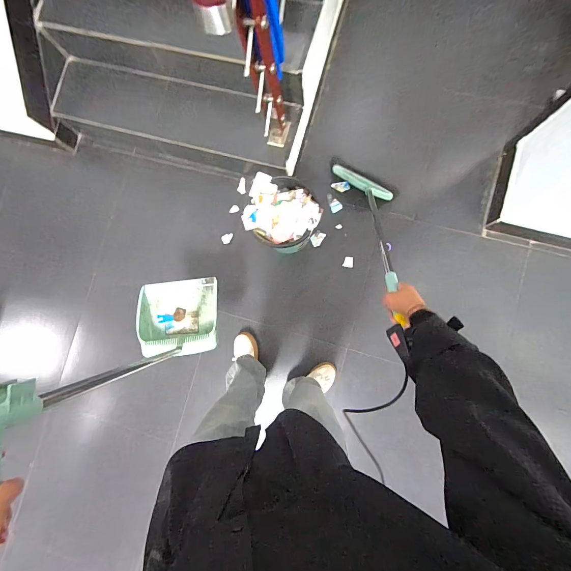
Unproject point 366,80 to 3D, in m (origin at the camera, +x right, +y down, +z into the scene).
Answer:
(0.410, -1.036, 1.543)

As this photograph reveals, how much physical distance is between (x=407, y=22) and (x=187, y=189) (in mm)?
1327

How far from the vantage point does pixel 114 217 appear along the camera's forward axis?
1535mm

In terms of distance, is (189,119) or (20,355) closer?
(189,119)

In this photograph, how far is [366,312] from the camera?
1298mm

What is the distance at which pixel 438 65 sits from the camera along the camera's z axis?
1.559 metres

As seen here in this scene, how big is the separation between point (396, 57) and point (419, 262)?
41.26 inches

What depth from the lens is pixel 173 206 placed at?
4.936ft

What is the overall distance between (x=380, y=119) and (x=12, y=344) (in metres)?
2.162

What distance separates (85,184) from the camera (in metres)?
1.573

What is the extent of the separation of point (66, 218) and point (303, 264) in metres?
1.267

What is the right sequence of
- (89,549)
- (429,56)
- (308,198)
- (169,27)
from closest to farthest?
(308,198) < (169,27) < (89,549) < (429,56)

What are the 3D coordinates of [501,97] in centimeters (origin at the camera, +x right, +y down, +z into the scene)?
(107.7, -93.7, 152.8)

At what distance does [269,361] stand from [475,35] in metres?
1.824

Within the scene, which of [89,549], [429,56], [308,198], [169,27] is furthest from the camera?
[429,56]

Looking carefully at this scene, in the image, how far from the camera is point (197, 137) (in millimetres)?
1430

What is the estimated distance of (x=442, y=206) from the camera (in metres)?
1.370

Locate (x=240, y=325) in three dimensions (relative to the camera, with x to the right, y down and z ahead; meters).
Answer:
(-0.192, 0.173, 1.322)

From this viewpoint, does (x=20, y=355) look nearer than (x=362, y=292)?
No

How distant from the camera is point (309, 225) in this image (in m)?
1.066

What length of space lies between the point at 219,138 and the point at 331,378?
3.908ft

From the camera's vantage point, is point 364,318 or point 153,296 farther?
point 364,318

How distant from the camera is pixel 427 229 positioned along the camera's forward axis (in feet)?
4.664
